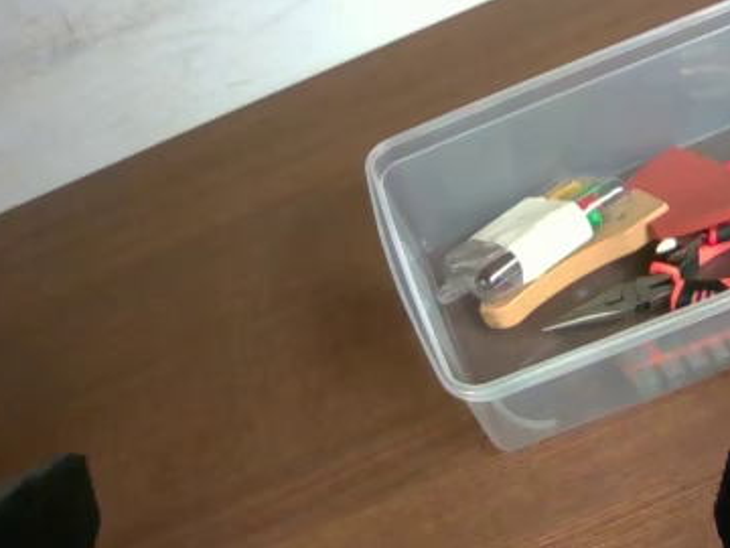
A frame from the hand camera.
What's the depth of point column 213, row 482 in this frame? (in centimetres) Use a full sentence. In this image, the depth of point column 213, row 482 is roughly 41.9 cm.
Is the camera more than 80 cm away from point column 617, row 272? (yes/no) No
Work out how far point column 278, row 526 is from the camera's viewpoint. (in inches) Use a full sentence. Point column 278, row 526 is at a depth of 15.2 in.
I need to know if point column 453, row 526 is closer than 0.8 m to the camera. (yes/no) Yes
